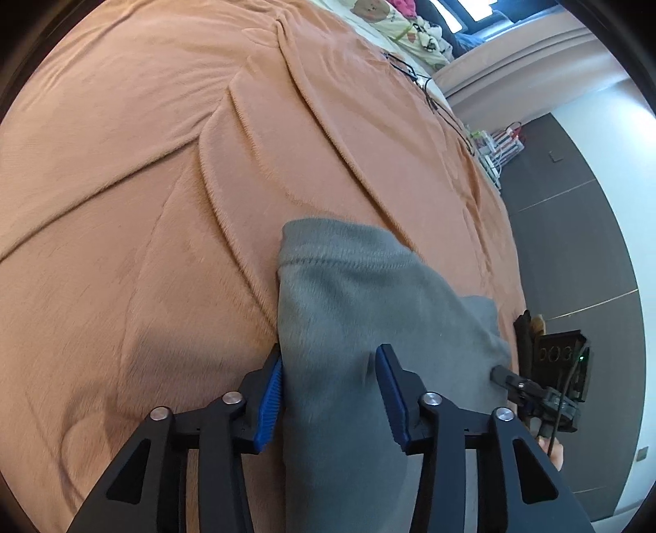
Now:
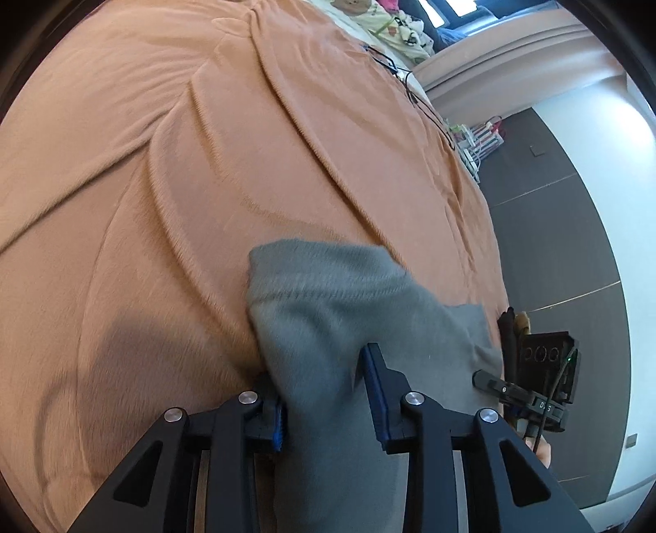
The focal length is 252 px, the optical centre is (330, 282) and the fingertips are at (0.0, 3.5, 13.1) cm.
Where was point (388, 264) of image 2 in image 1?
[397, 244]
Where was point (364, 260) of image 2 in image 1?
[375, 237]
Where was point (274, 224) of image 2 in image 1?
[307, 212]
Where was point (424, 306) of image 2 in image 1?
[430, 285]
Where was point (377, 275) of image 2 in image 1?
[387, 251]
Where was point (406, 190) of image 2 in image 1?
[425, 191]
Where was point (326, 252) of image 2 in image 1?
[344, 230]
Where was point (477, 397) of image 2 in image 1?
[492, 391]
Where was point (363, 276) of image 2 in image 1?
[374, 251]
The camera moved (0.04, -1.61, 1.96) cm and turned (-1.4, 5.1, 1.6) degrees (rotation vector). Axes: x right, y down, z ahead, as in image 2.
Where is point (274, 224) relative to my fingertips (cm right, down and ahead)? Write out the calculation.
Same point in image 1: (307, 212)
Lens distortion: small
Corrected for the turn = (307, 212) rotated by (1.4, -5.1, -1.6) degrees = (282, 205)
Shift in y = 205 − 224 = -19 px
Pixels from centre = 205 − 282 = -77 px
Depth = (focal length × move down − pixels from centre × move ahead) ÷ shift = (252 × (-1.61) − (-77) × 1.96) ÷ (-19) = (-405.72 − (-150.92)) ÷ (-19) = -254.8 ÷ (-19) = 13.4 cm
Right of the camera ≈ -3.1 cm
Down from the camera ≈ -3.2 cm
From the fingertips = (right, down, depth) − fingertips = (-3.1, -3.2, 13.4) − (0.0, 3.5, 13.1) = (-3.1, -6.7, 0.3) cm
Between the fingers? no
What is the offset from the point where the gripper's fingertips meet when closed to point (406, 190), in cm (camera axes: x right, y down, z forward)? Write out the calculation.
Same point in image 1: (425, 191)
Lens distortion: too large to triangulate
Estimated depth ≈ 27.4 cm
Right of the camera ≈ 9.0 cm
Down from the camera ≈ -11.0 cm
From the fingertips = (right, down, depth) − fingertips = (9.0, -11.0, 27.4) − (0.0, 3.5, 13.1) = (9.0, -14.5, 14.3) cm
Between the fingers? no
